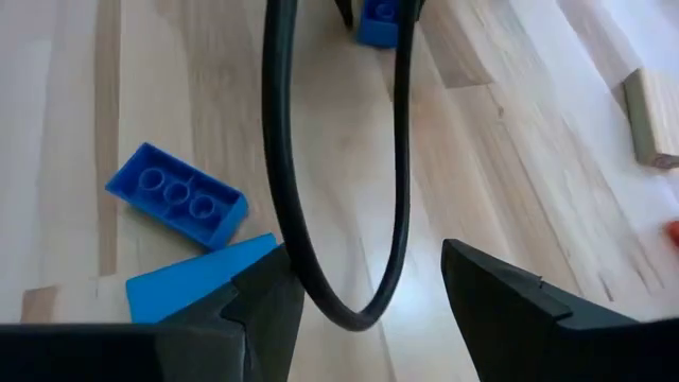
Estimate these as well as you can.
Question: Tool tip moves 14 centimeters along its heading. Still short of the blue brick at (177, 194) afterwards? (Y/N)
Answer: N

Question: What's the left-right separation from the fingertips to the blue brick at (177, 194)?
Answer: left: 10.0 centimeters

